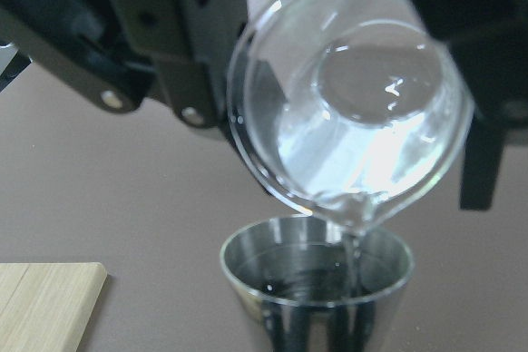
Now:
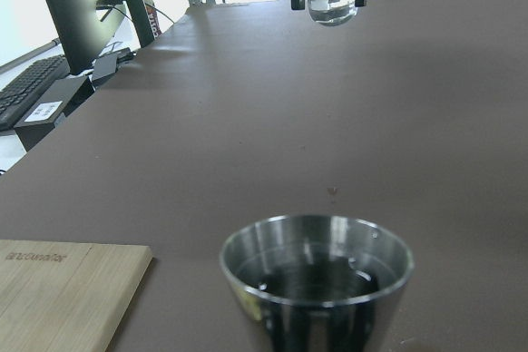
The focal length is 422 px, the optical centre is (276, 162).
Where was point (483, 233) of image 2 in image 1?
[498, 224]
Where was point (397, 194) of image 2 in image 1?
hidden
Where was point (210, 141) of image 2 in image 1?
[170, 122]
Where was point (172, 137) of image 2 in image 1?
[125, 118]
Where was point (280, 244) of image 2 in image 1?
moved
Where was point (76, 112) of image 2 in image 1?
[7, 91]
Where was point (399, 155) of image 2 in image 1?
hidden
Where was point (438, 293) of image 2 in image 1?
[457, 304]
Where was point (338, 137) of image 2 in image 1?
hidden
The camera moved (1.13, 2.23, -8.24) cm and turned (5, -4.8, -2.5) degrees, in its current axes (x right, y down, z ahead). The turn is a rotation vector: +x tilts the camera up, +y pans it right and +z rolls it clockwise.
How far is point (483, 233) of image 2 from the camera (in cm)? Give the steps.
Same point in image 1: (498, 224)
Lens distortion: small
Corrected for the turn = (498, 224) rotated by (-5, 4.8, 2.5) degrees = (546, 278)
Shift in x = 546 − 483 = 63 px
Pixels from centre = 546 − 276 = 270 px
Depth = (focal length × move right − pixels from centre × move ahead) / shift = (422 × 1.13 − 270 × (-8.24)) / 63 = (476.86 − (-2224.8)) / 63 = 2701.66 / 63 = 42.9 cm
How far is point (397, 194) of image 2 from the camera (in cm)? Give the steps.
Same point in image 1: hidden, so can't triangulate
Depth by eye ≈ 48.6 cm
